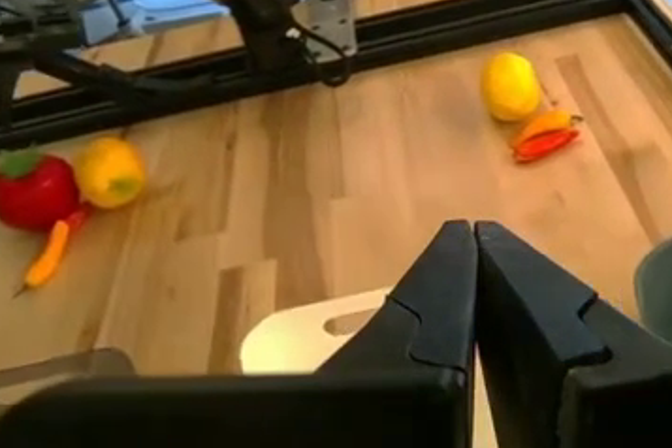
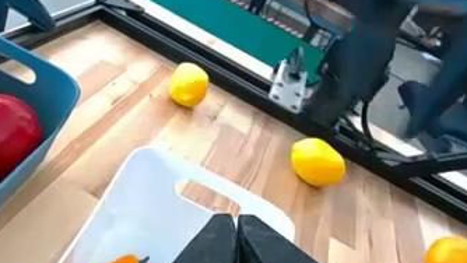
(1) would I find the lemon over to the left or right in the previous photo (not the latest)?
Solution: Right.
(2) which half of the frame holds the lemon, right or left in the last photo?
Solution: Right.
